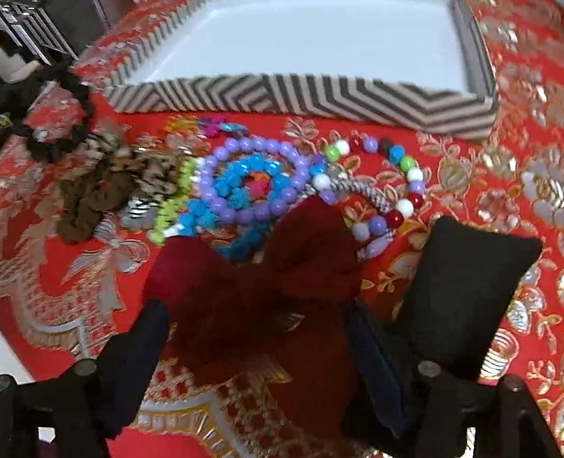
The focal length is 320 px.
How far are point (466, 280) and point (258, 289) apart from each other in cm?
8.2

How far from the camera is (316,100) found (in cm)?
19.0

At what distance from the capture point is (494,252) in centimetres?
10.8

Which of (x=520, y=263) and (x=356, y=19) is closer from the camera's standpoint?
(x=520, y=263)

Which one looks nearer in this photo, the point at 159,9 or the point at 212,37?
the point at 212,37

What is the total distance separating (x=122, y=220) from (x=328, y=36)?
0.243 meters

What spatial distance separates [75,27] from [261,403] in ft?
10.462

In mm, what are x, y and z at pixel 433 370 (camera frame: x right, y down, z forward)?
(42, 39, 73)

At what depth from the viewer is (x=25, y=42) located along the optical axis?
153.4 cm

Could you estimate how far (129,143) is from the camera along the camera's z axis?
24.8 cm

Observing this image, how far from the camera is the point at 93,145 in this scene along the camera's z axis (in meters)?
0.221

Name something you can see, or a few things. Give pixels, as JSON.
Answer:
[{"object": "bench", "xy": [550, 191]}, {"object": "dark red bow", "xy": [263, 278]}]

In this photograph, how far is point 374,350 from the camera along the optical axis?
83 millimetres

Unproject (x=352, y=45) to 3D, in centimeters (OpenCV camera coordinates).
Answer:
(6.5, -16.1, 23.9)

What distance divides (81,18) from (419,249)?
324.8 cm

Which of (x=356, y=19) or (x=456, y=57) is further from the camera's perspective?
(x=356, y=19)

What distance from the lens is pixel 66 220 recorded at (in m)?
0.197

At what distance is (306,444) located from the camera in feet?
0.380
